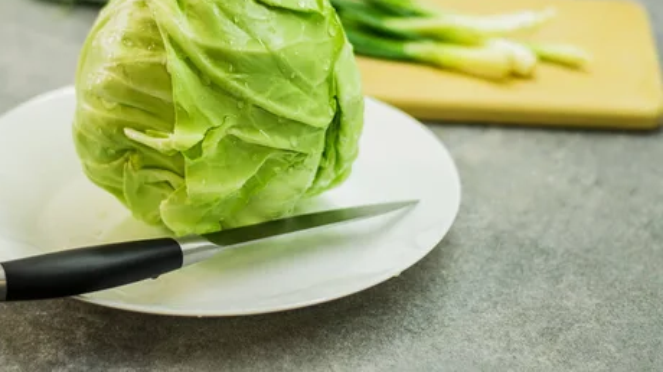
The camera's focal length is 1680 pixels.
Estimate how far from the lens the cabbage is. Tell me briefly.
The camera is separated from the cabbage by 32.0 inches.
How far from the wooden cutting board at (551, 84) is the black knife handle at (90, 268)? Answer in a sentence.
The wooden cutting board at (551, 84) lies at a distance from the black knife handle at (90, 268) of about 16.1 inches.
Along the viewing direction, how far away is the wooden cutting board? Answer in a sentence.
The distance between the lens and the wooden cutting board is 42.5 inches.
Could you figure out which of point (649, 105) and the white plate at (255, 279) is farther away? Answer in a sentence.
Of point (649, 105) and the white plate at (255, 279), the camera is farther from point (649, 105).
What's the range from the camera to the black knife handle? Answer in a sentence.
The z-distance from the camera to the black knife handle is 31.0 inches.
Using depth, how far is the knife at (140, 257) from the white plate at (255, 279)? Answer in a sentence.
The distance from the knife at (140, 257) to the white plate at (255, 279) is 2.6 inches.
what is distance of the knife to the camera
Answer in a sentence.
The estimated depth of the knife from the camera is 31.6 inches.
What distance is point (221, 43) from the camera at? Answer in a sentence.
Relative to the camera, point (221, 43) sits at a depth of 31.8 inches.
